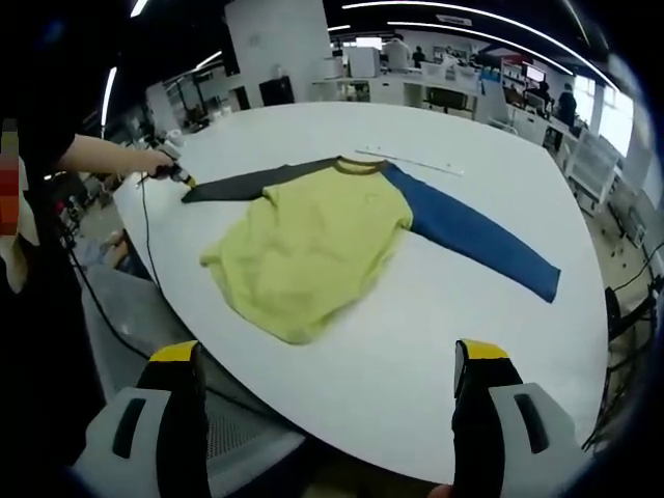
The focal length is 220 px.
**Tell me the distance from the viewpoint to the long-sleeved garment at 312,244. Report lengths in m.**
about 0.356 metres

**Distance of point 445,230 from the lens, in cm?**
about 33.5 centimetres

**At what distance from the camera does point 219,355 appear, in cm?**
about 25.4 centimetres

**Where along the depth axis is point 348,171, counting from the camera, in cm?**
about 49.0 centimetres

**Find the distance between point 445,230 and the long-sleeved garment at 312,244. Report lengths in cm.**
about 22.6 centimetres

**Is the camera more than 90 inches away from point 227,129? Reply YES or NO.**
NO

